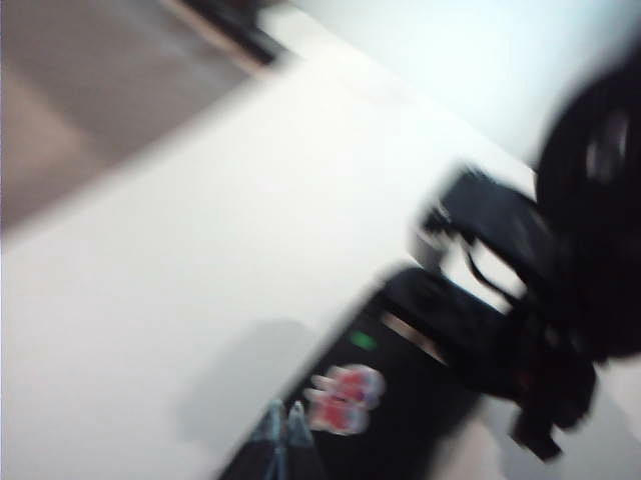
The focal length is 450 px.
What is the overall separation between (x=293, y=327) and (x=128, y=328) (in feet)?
0.340

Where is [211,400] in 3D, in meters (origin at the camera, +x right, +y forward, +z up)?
(-0.070, 0.272, -0.095)

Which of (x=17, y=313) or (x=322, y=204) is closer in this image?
(x=17, y=313)

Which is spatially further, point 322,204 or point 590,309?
point 322,204

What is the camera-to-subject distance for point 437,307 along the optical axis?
297mm

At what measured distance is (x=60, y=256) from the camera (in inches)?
11.55

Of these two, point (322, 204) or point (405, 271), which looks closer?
point (405, 271)

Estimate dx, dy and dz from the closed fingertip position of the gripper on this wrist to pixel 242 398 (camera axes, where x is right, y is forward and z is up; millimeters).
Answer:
(-43, 182, -58)

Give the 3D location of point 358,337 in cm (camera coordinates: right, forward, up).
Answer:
(1.8, 28.9, -6.1)

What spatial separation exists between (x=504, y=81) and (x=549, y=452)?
18.20 inches

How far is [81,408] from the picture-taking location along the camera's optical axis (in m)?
0.252

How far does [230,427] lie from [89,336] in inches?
3.94

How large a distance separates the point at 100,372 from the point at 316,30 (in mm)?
426

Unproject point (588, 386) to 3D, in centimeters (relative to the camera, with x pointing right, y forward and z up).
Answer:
(13.4, 23.6, -7.5)

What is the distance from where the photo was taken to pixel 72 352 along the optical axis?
26.5cm

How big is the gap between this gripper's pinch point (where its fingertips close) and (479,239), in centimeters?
16.9

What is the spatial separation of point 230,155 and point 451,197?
20.8 cm

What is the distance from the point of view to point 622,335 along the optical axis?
22.2cm

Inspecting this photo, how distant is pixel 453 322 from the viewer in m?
0.292

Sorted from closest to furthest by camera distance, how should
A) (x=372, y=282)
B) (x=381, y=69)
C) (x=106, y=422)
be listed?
(x=106, y=422) < (x=372, y=282) < (x=381, y=69)

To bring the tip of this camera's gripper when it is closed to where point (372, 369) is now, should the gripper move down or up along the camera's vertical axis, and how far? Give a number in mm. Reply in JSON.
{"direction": "down", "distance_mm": 40}

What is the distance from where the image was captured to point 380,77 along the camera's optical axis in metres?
0.502

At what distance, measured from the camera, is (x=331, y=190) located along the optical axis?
1.276 ft

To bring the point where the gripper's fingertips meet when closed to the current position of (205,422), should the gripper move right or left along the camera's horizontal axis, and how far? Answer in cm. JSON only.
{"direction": "left", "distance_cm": 6.2}

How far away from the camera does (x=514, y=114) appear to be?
0.536 m

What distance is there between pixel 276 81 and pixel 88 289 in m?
0.267

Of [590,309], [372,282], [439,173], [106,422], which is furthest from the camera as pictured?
[439,173]
